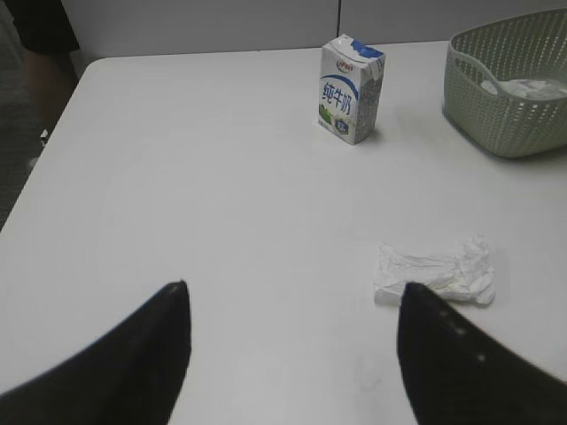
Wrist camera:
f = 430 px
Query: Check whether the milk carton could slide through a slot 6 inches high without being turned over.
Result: Yes
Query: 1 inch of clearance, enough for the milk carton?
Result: No
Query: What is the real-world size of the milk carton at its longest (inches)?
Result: 4.5 inches
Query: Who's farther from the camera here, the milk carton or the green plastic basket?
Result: The green plastic basket
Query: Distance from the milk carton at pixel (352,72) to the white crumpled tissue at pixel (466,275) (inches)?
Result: 9.2 inches
